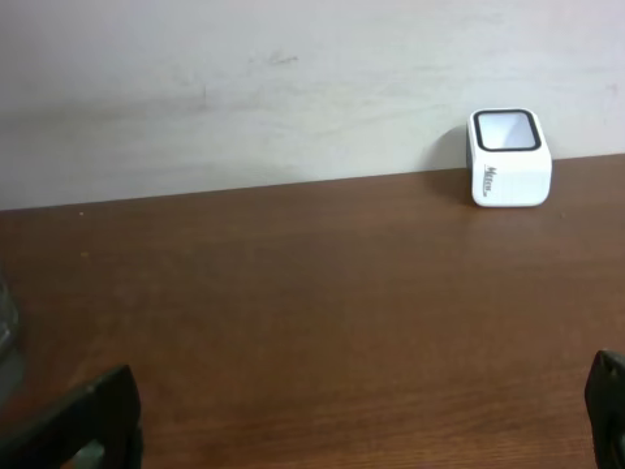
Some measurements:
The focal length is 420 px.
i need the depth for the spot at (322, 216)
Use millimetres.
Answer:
524 mm, roughly.
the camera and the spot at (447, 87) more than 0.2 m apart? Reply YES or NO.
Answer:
YES.
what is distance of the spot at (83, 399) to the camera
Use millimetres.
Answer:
About 78 mm.
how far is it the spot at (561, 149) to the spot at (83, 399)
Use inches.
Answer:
I'd say 26.4 in.
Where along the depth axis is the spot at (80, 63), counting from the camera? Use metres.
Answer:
That's 0.564 m.
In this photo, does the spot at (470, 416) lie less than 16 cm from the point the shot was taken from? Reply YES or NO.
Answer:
NO.
